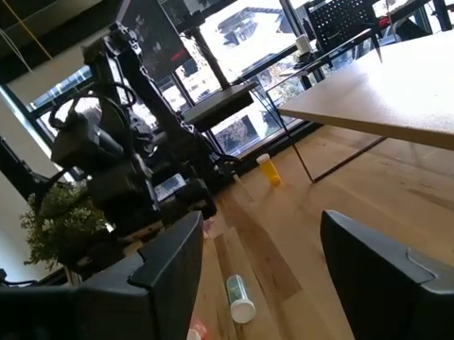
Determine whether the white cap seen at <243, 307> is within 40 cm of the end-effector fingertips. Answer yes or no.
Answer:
yes
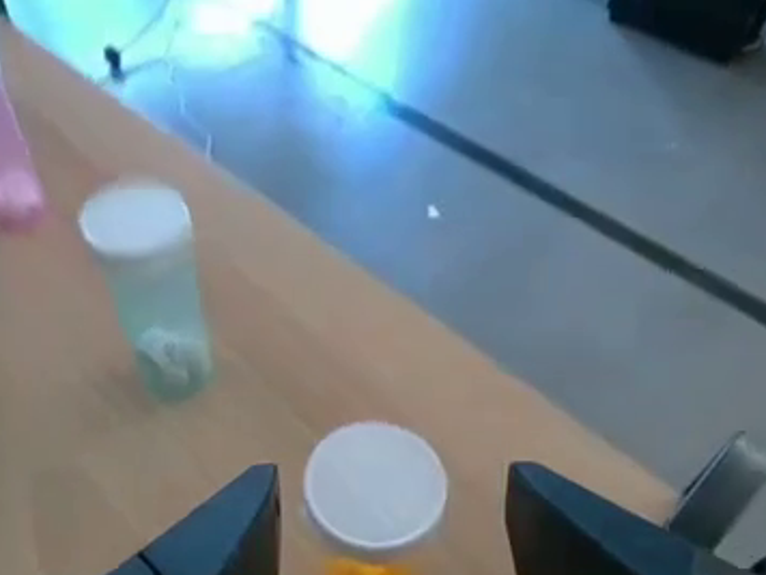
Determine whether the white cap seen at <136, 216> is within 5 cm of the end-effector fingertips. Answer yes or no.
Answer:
no
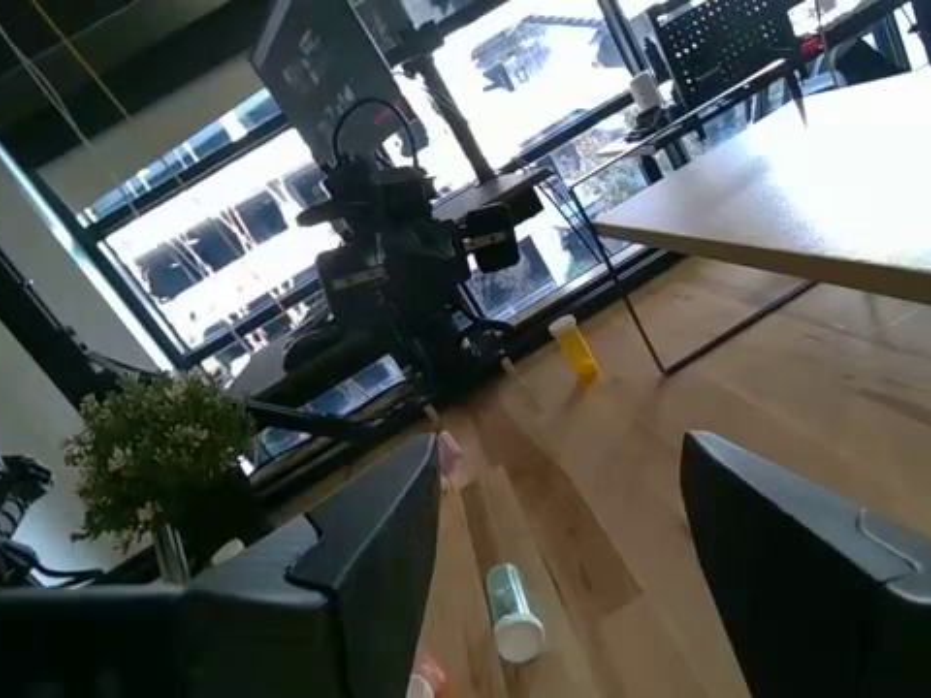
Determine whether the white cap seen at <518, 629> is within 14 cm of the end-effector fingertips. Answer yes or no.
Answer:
no
